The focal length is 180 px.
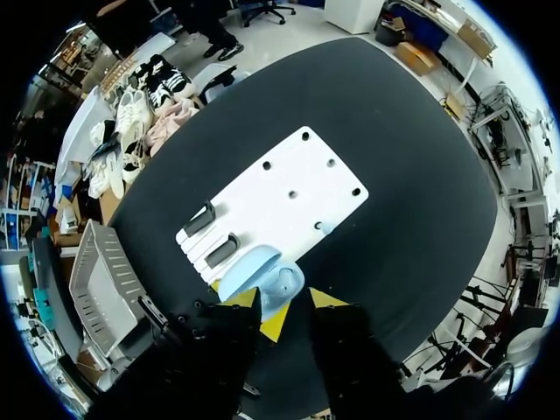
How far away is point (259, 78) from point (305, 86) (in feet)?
0.33

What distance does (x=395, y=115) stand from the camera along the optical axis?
285mm

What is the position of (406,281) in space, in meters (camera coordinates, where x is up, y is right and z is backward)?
(-0.113, 0.225, -0.272)

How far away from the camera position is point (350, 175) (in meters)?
0.28

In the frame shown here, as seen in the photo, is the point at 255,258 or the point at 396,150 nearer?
the point at 255,258

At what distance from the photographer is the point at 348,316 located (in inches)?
2.76

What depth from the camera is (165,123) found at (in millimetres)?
484

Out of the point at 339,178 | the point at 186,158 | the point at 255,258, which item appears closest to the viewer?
the point at 255,258

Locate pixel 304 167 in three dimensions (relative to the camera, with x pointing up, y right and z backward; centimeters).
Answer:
(8.2, 3.2, -28.0)

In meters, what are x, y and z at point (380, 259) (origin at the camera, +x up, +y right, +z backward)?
(-0.067, 0.162, -0.276)

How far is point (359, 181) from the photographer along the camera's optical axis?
27.5 centimetres

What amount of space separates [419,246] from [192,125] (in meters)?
0.50

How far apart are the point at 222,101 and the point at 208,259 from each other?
30.3 cm

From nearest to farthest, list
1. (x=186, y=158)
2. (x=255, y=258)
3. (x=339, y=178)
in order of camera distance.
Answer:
(x=255, y=258), (x=339, y=178), (x=186, y=158)

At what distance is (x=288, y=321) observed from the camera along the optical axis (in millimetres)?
276

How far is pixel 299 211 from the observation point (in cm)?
27.7

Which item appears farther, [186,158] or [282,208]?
[186,158]

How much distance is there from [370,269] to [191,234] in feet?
0.97

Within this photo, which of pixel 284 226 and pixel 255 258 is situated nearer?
pixel 255 258

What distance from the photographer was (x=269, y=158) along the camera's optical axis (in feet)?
0.93

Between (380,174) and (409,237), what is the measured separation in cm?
12.5

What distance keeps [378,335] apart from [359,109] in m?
0.43

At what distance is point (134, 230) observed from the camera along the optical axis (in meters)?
0.30
